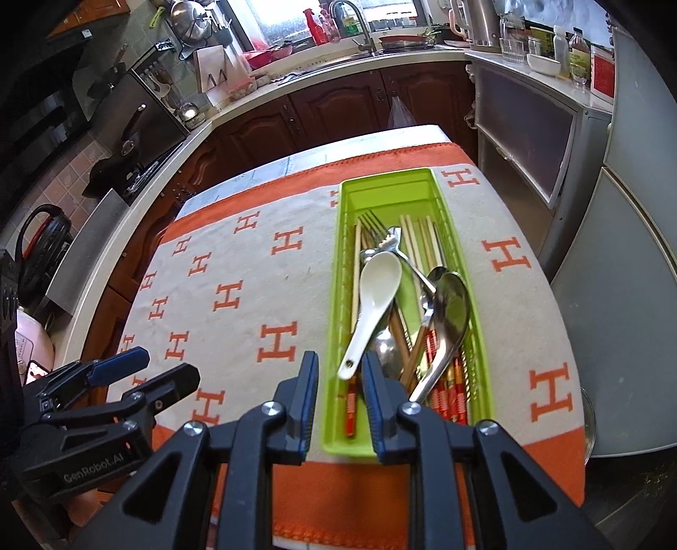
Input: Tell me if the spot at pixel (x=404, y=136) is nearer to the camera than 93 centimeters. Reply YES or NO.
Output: YES
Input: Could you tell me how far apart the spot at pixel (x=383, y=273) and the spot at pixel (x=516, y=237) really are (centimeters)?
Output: 16.8 centimeters
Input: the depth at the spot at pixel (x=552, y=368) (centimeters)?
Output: 16.2 centimeters
